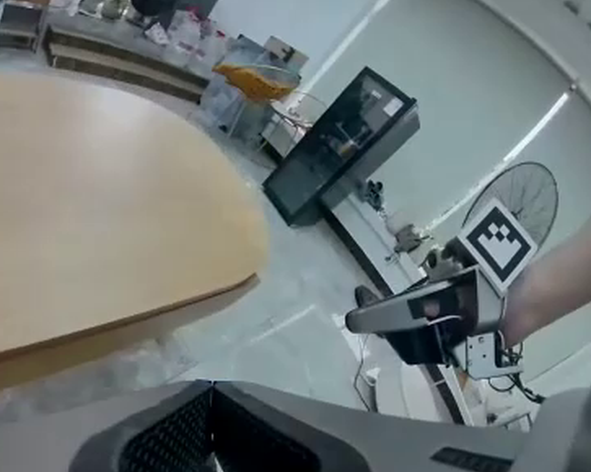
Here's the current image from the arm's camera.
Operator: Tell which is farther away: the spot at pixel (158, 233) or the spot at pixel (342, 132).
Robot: the spot at pixel (342, 132)
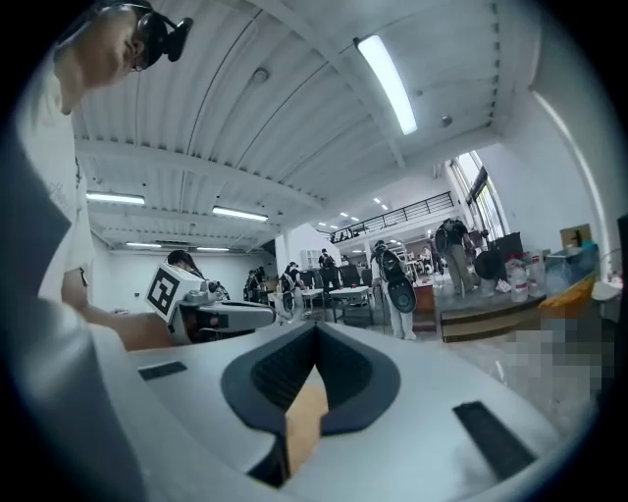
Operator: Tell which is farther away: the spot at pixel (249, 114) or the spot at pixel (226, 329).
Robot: the spot at pixel (249, 114)
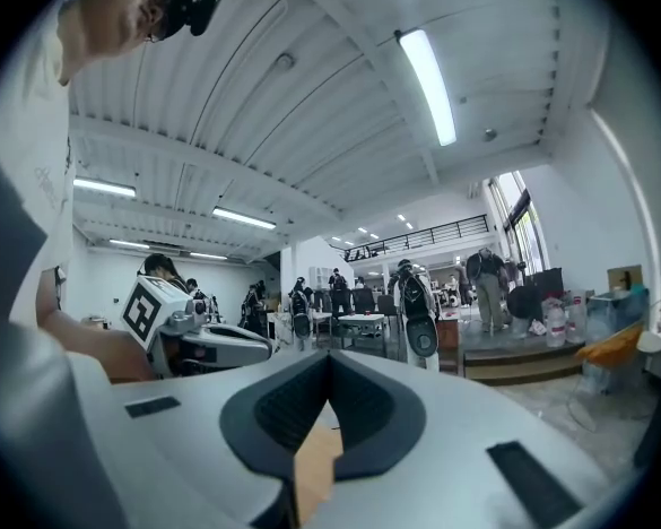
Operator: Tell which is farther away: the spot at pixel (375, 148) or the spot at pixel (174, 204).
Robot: the spot at pixel (174, 204)
